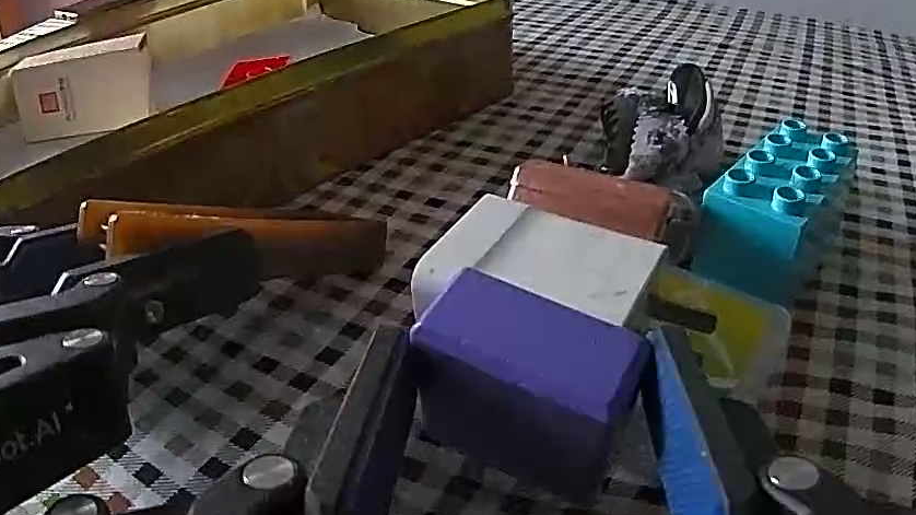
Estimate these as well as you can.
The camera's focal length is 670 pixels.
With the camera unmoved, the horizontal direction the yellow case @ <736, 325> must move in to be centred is left.
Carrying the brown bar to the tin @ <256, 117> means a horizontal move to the left in the frame.
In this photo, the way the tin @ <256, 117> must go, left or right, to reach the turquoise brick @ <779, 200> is right.
